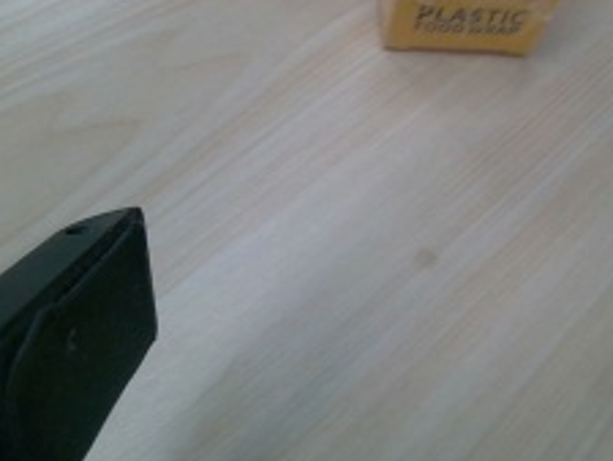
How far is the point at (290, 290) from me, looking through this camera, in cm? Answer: 16.3 centimeters, roughly.
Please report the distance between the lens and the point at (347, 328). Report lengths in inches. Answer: Estimated at 6.3 inches.
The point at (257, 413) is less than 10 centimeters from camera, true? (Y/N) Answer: N.
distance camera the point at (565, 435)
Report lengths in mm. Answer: 154 millimeters, roughly.
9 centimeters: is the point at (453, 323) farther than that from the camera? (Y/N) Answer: Y.
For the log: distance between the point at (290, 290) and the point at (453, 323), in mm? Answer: About 46 millimeters, straight-line.
